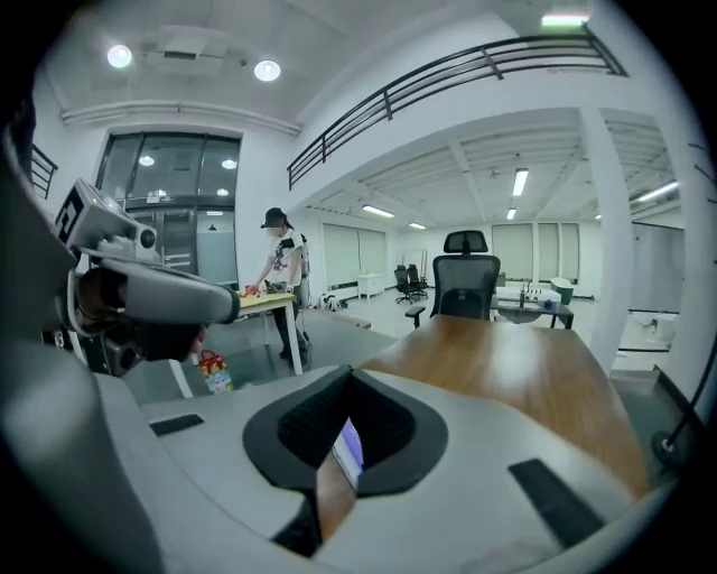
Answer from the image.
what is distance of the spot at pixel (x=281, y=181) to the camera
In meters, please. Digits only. 3.684
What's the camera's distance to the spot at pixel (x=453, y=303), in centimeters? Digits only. 121.2
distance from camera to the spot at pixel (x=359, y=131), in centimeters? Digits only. 213.7
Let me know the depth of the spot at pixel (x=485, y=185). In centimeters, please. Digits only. 257.4
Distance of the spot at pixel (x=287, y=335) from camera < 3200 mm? yep
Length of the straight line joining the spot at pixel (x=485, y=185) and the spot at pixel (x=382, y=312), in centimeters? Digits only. 363.5
